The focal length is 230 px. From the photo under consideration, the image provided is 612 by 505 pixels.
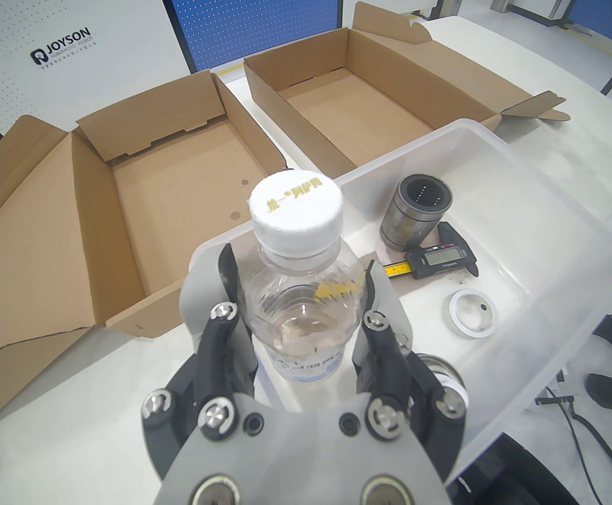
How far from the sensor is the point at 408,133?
0.349 meters

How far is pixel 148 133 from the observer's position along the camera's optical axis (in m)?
0.339

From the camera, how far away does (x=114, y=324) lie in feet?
0.573

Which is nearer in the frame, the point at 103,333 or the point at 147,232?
the point at 103,333

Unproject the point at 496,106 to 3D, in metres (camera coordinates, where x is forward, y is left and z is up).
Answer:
(0.291, -0.268, 0.215)

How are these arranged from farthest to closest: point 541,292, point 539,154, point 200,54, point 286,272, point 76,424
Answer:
point 200,54
point 539,154
point 541,292
point 76,424
point 286,272

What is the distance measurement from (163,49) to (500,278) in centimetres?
245.8

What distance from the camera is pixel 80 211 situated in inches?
8.98

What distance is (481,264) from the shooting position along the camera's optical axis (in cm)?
25.4

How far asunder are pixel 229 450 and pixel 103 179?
1.282 feet

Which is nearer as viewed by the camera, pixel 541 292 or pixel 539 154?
pixel 541 292

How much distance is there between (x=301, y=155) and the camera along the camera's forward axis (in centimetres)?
33.9

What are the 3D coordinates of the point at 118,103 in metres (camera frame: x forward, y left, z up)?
(0.301, 0.257, 0.224)

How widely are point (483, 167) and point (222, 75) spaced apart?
8.109 feet

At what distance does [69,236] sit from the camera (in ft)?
0.708

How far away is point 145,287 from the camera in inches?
10.02

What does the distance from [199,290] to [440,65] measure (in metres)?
0.521

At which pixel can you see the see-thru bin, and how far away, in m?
(523, 166), 0.192 m
